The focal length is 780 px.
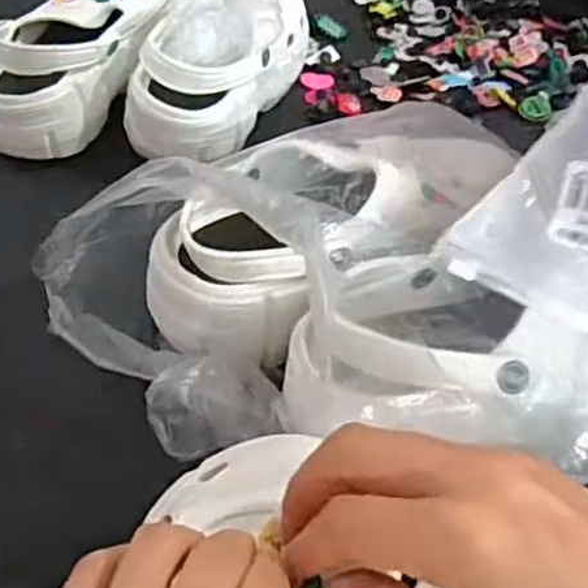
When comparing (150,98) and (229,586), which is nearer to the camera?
(229,586)

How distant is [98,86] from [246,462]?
345 millimetres

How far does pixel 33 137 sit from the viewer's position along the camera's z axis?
558 millimetres

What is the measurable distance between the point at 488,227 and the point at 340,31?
43.4 centimetres

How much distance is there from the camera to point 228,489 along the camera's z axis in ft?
1.17

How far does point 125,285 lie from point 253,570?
24.5 cm

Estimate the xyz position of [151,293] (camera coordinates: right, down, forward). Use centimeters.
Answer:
(-8.5, 0.0, 46.6)

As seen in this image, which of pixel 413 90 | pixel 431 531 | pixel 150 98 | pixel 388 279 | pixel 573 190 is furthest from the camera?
pixel 413 90

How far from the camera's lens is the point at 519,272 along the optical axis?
0.39 metres

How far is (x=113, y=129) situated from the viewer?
0.61 metres

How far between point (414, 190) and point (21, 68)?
0.31 meters

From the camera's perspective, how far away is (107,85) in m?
0.60

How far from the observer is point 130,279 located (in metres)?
0.48

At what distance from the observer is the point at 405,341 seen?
1.247 ft

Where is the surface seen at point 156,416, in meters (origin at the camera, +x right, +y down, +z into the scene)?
(-0.068, 0.060, 0.393)

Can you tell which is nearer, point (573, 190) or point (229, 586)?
point (229, 586)

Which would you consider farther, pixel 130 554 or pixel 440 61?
pixel 440 61

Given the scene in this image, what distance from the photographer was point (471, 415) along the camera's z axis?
345 millimetres

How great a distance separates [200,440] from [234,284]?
0.09 meters

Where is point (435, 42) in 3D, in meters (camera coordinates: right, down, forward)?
(0.137, -0.245, 0.766)

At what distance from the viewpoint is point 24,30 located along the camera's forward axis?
59.8 cm

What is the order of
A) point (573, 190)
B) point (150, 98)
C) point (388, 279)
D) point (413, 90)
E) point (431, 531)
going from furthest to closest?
1. point (413, 90)
2. point (150, 98)
3. point (388, 279)
4. point (573, 190)
5. point (431, 531)

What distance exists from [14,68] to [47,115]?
0.152 feet
